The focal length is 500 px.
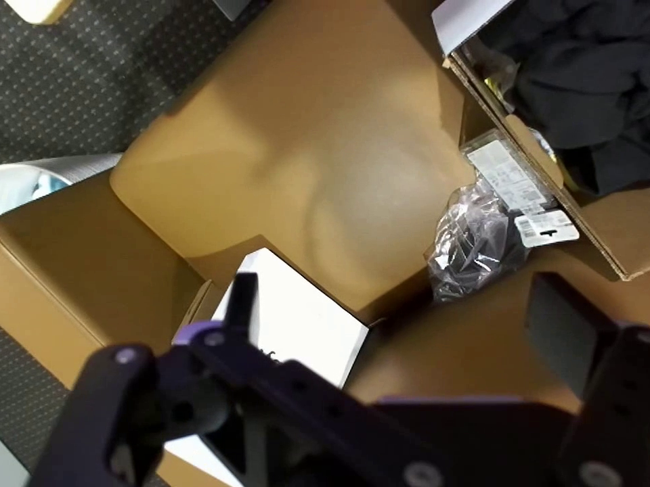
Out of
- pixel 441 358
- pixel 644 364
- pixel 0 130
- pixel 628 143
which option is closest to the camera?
pixel 644 364

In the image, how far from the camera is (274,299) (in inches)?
30.30

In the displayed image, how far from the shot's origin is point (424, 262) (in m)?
0.784

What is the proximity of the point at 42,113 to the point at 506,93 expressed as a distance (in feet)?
3.890

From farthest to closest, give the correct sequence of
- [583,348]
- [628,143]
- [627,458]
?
[628,143], [583,348], [627,458]

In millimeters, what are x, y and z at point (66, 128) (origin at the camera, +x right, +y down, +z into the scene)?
(-663, -296, 1249)

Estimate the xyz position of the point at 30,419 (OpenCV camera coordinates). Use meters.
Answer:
(-0.972, 0.581, 1.600)

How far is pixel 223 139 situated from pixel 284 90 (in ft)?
0.385

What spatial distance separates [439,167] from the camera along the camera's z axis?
725 millimetres

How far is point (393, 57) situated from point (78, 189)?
19.93 inches

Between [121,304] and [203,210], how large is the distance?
201 millimetres

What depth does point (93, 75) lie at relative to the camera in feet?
3.919

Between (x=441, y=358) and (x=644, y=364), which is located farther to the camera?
(x=441, y=358)

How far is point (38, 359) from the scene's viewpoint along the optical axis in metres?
0.630

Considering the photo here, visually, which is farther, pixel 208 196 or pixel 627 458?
pixel 208 196

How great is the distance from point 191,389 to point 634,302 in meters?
0.595

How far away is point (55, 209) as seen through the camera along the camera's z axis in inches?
26.85

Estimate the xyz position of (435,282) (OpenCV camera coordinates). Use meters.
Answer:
(0.171, 0.061, 0.784)

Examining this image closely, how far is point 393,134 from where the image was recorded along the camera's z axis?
71.6 centimetres

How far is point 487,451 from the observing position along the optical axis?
86mm

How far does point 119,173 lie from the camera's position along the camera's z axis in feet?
2.648

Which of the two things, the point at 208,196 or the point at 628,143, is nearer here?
the point at 628,143

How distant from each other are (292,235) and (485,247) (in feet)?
0.950
